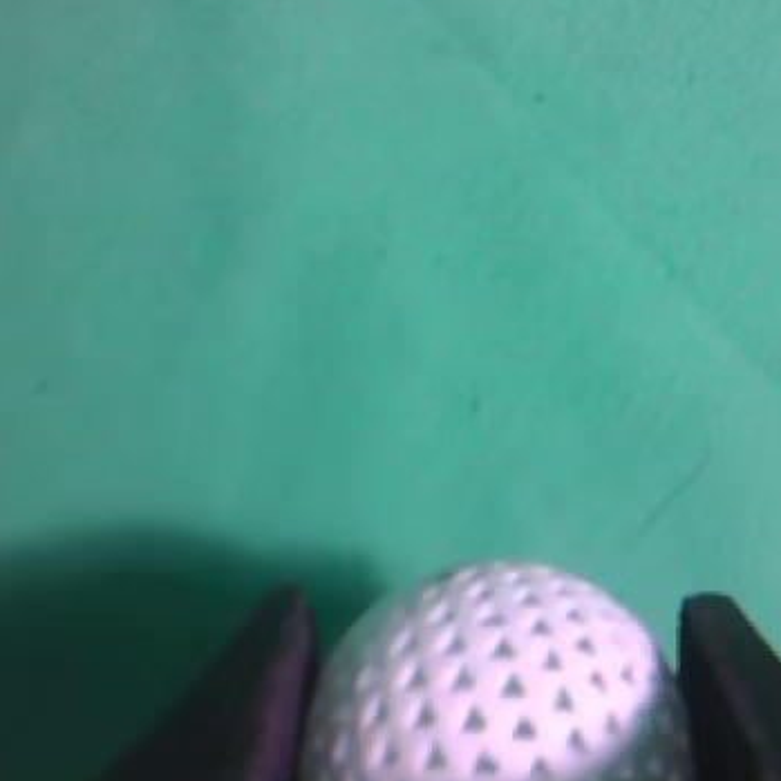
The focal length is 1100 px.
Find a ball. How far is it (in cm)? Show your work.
Position in the image: (497, 764)
Opposite edges: (305, 746), (688, 746)
Span in pixels = 688 - 305 = 383 px
True span ~ 3.5 cm
Depth = focal length * true span / span in pixels = 1100 * 3.5 / 383 = 10.1 cm
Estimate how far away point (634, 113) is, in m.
0.203
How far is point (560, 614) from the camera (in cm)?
10.7
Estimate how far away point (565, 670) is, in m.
0.101
